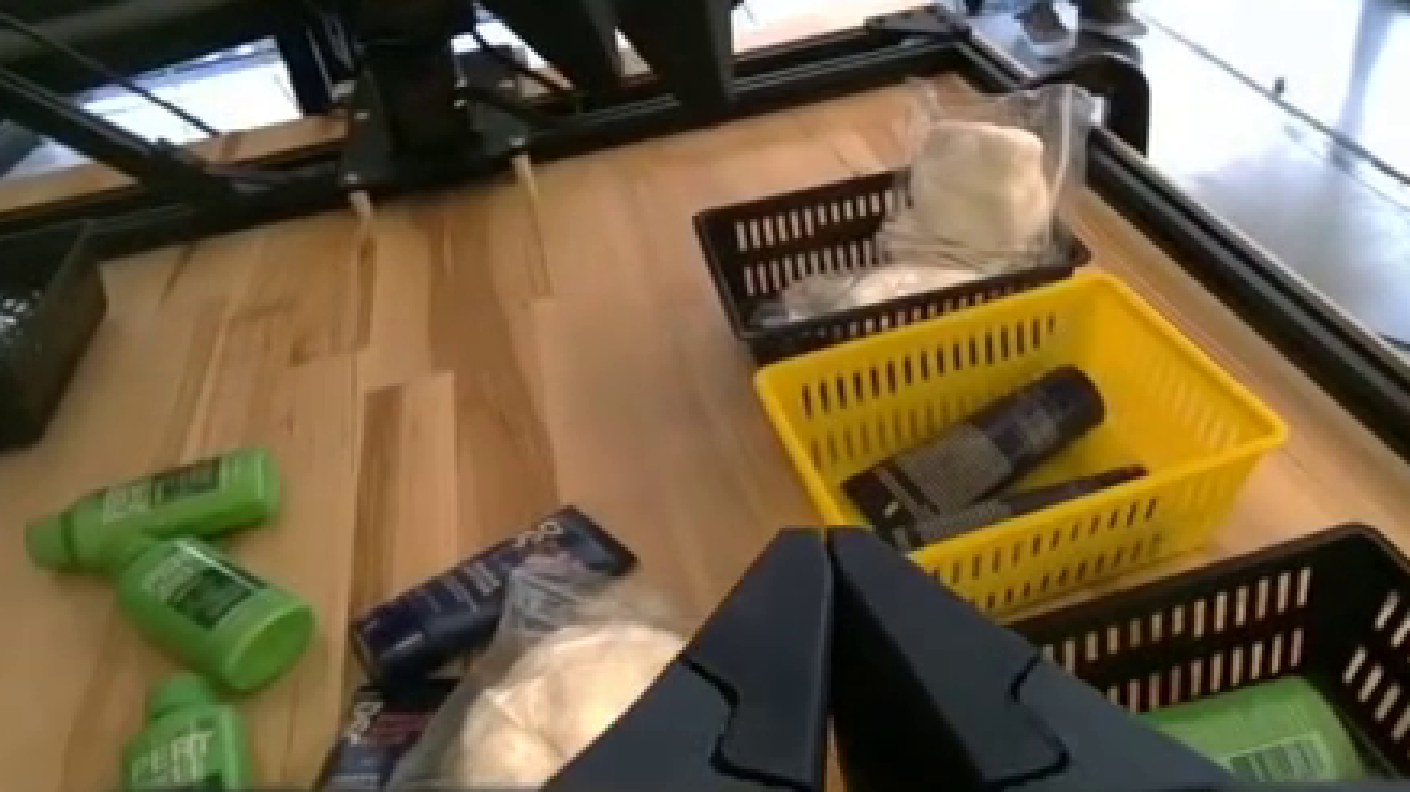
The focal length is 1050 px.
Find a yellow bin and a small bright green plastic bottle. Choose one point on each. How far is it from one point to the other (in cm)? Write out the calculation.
Yellow bin: at (864, 397), depth ≈ 41.2 cm
Small bright green plastic bottle: at (207, 497), depth ≈ 43.4 cm
Gap across the image ≈ 27.5 cm
Depth gap = 43.4 - 41.2 = 2.2 cm
Total distance = √(gap across the image² + depth gap²) = √(27.5² + 2.2²) = 27.6 cm
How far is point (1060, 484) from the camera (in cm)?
37.3
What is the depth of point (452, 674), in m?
0.362
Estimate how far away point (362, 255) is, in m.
0.631
